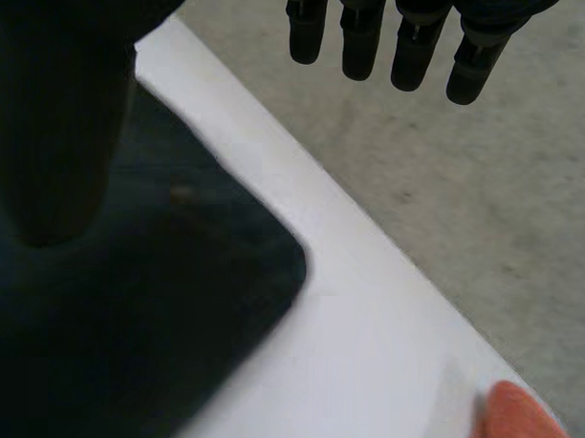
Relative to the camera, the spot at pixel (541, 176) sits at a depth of 22.5 inches.
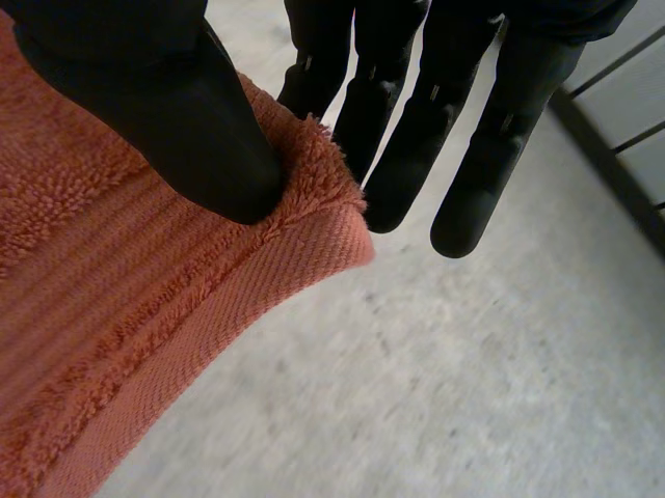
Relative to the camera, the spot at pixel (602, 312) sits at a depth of 37.2 inches.
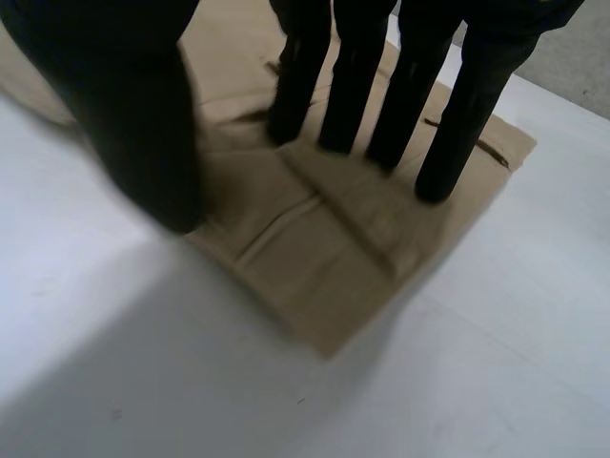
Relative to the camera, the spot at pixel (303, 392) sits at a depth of 4.3 inches.
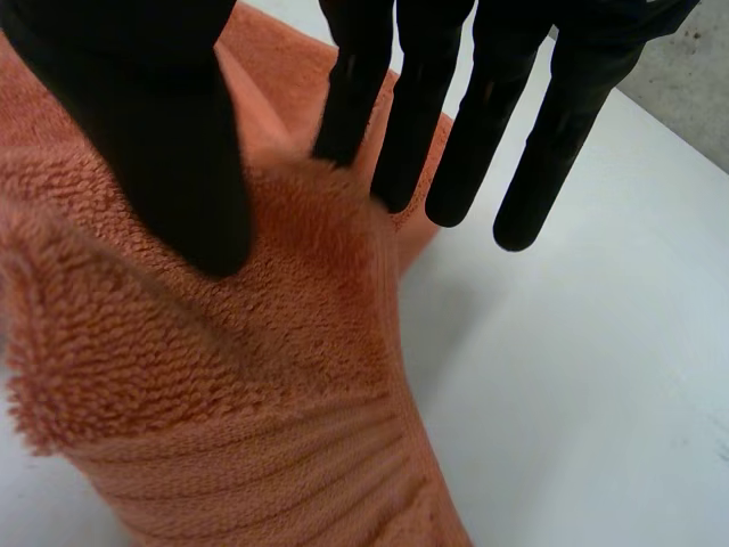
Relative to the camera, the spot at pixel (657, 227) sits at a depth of 12.7 inches.
